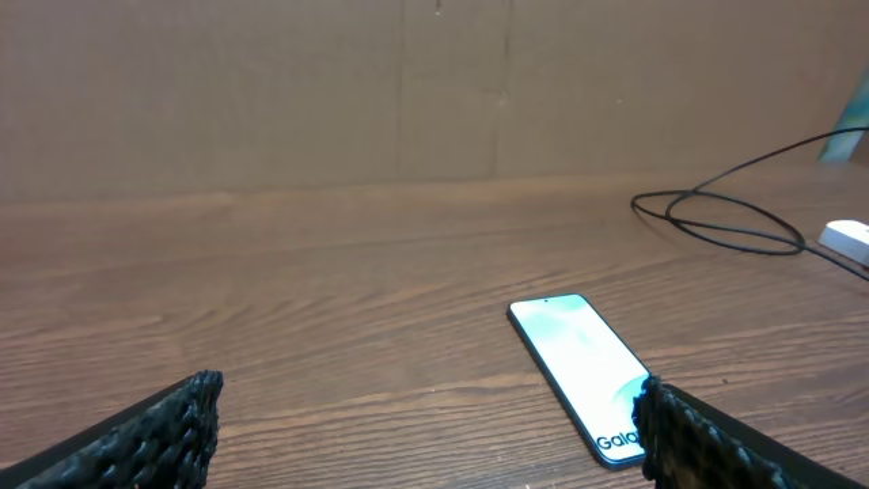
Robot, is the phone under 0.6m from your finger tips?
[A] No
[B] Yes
B
